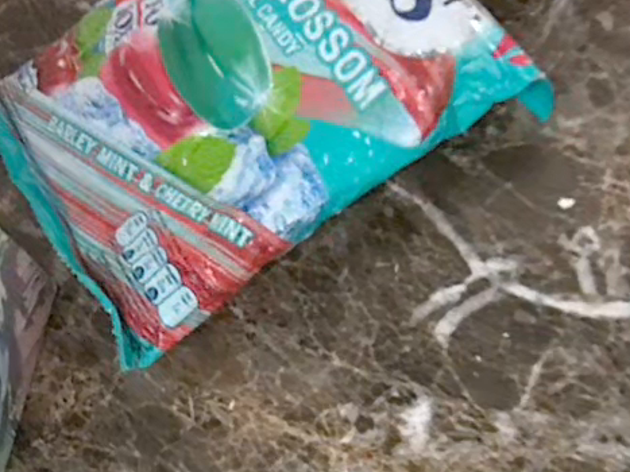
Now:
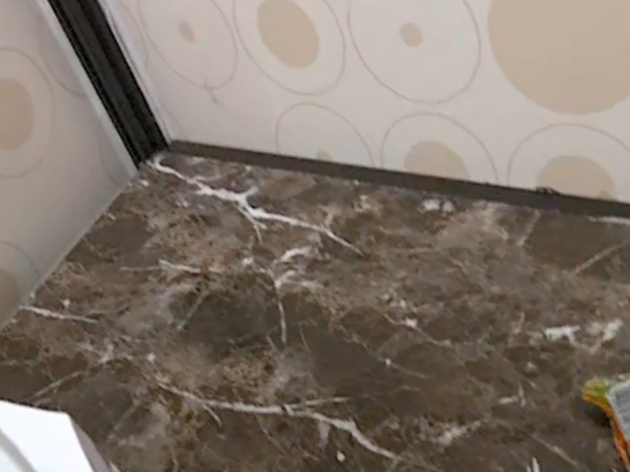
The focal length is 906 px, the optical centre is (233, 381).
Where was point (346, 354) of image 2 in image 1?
out of view
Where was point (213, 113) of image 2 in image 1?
out of view
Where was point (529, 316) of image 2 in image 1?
out of view
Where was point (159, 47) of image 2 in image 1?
out of view
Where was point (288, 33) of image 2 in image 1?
out of view
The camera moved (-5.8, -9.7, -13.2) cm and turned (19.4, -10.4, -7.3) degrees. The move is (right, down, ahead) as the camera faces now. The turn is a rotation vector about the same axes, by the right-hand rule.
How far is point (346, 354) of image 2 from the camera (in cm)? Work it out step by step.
Same point in image 1: out of view, so can't triangulate
Depth by eye: about 60.8 cm
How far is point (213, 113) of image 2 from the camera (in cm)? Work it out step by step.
Same point in image 1: out of view, so can't triangulate
Depth by eye: about 83.8 cm
